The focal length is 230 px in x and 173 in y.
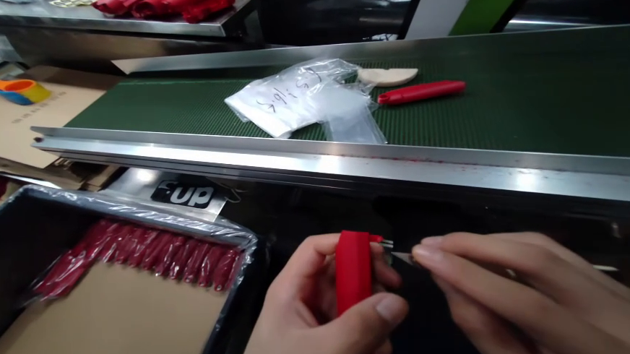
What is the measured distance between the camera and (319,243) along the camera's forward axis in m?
0.156

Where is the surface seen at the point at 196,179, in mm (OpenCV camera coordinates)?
(-329, 7, 617)

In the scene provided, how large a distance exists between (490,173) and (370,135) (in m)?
0.156

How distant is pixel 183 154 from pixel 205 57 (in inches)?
16.07

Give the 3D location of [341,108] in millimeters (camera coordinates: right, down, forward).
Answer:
(42, -149, 367)

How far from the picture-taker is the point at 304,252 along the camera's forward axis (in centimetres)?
15.5

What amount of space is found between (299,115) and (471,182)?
26.5 cm

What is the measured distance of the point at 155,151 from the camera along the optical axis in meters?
0.399

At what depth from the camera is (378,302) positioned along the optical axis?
0.127 meters

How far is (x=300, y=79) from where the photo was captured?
15.72 inches

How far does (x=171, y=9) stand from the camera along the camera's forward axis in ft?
1.162

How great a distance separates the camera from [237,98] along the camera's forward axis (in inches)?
16.17

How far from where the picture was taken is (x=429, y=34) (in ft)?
1.758

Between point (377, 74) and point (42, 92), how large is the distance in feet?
3.341

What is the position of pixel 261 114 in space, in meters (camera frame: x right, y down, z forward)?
(-0.094, -0.144, 0.380)

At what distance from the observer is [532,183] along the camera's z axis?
0.878ft
